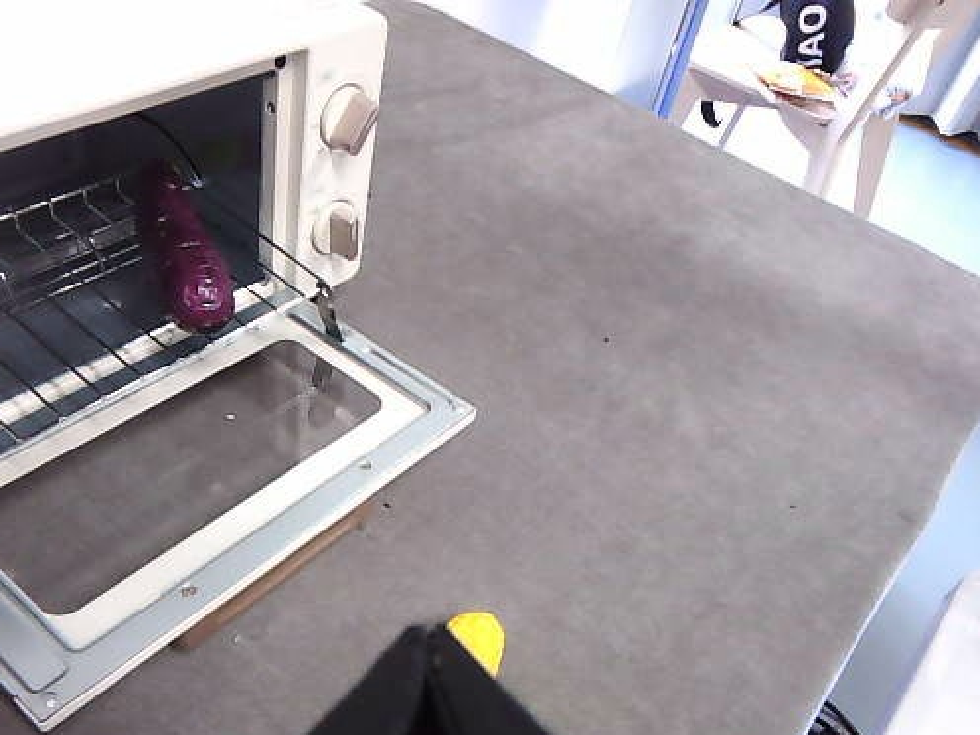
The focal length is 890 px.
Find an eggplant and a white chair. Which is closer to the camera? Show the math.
Eggplant: pixel (186, 251), depth ≈ 53.0 cm
White chair: pixel (848, 149), depth ≈ 187.1 cm
Depths: 53.0 < 187.1
Closer: eggplant
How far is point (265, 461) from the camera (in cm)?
54.7
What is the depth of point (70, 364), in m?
0.533
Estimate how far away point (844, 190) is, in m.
2.054
